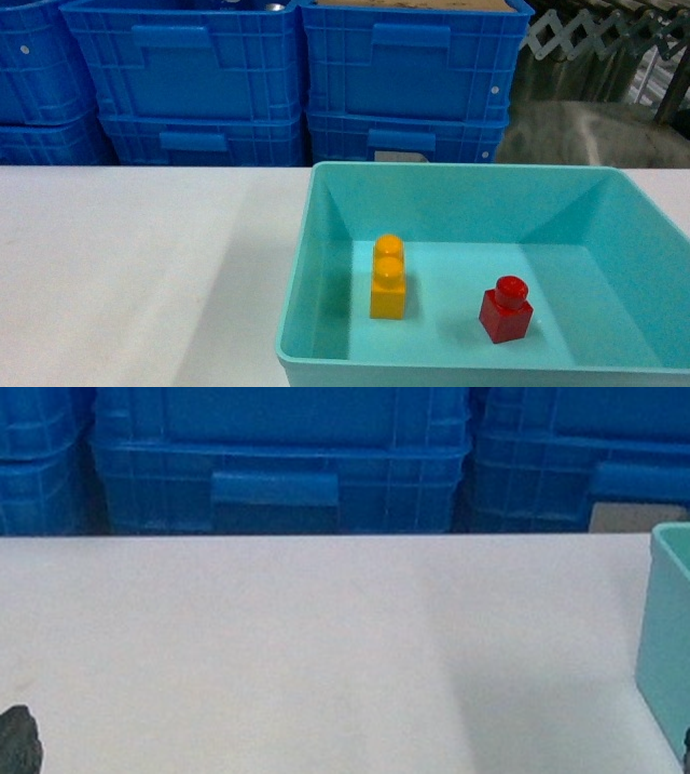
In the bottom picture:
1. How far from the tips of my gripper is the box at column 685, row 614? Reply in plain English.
The fingertips are 13.8 inches from the box at column 685, row 614.
